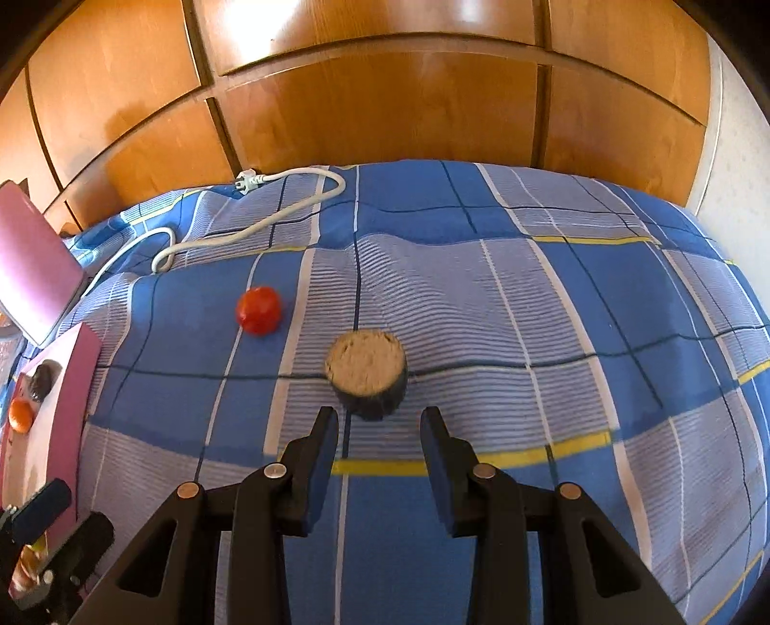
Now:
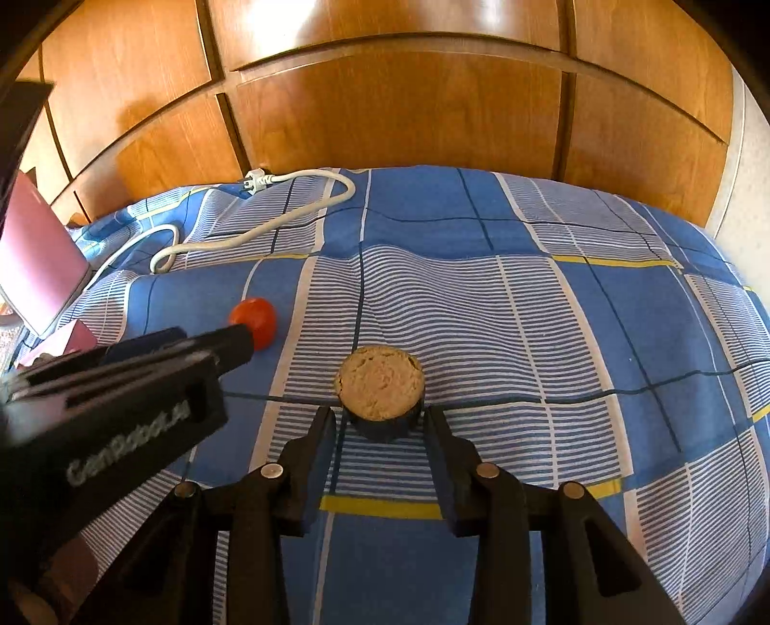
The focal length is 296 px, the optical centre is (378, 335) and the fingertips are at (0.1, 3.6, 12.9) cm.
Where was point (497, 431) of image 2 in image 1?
[488, 393]
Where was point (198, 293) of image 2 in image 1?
[201, 288]
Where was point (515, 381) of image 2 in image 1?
[502, 349]
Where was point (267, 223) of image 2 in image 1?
[264, 220]
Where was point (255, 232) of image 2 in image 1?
[253, 229]
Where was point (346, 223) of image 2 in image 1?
[340, 216]
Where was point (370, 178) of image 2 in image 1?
[358, 173]
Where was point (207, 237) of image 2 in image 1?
[205, 236]
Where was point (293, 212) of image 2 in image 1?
[288, 209]
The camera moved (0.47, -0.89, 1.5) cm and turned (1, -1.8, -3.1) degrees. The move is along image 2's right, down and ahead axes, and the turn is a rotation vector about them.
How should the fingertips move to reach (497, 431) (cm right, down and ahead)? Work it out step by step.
Same point in image 1: (488, 393)
Lens distortion: too large to triangulate
Depth ≈ 11.5 cm
Right of the camera ≈ 5.1 cm
Down from the camera ≈ 4.1 cm
From the fingertips = (right, down, depth) - fingertips = (5.1, 4.1, 11.5) - (0.1, 3.6, 12.9) = (5.0, 0.5, -1.4) cm
Between the fingers? maybe
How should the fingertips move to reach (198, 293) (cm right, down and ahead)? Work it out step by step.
Same point in image 1: (201, 288)
Lens distortion: too large to triangulate
Depth ≈ 18.2 cm
Right of the camera ≈ -12.9 cm
Down from the camera ≈ -3.0 cm
From the fingertips = (right, down, depth) - fingertips = (-12.9, -3.0, 18.2) - (0.1, 3.6, 12.9) = (-13.0, -6.6, 5.3) cm
Between the fingers? no
